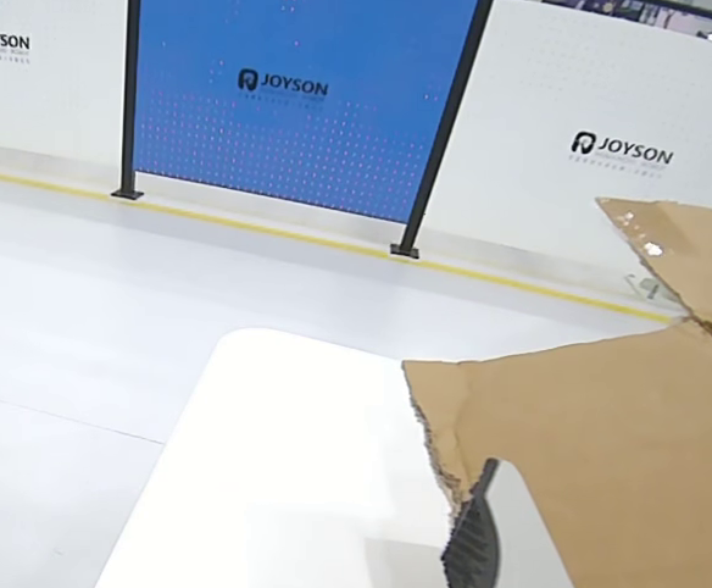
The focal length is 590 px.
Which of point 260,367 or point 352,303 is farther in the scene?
point 352,303

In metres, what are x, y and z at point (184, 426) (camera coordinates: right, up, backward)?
(-0.110, -0.084, -0.373)

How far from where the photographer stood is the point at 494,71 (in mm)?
2897

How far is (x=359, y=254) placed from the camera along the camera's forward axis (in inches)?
115.43

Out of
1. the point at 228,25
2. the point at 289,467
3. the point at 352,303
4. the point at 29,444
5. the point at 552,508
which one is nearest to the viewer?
the point at 552,508

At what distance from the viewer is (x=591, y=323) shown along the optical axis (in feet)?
9.215

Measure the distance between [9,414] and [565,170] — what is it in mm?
2571

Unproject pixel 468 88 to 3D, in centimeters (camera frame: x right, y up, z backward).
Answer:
(44.5, 84.3, -291.9)

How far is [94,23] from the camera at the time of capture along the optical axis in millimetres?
2804

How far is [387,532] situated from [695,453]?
178mm

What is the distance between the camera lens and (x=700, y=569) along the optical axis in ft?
0.584

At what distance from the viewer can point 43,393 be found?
1.399 metres

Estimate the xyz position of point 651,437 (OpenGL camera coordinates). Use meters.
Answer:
(0.098, -0.048, -0.219)

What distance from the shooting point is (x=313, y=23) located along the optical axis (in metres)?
2.817

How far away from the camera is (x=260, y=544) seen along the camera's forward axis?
0.298 m

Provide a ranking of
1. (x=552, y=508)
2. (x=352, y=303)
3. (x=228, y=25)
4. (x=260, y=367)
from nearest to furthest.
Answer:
(x=552, y=508), (x=260, y=367), (x=352, y=303), (x=228, y=25)

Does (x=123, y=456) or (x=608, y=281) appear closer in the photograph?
(x=123, y=456)

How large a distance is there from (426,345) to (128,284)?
1.099 metres

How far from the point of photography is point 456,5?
2.811 m

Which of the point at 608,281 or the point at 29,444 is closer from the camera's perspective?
the point at 29,444

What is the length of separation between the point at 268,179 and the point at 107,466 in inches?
80.29

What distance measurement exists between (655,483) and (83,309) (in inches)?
75.89

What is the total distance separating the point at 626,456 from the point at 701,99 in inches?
122.54
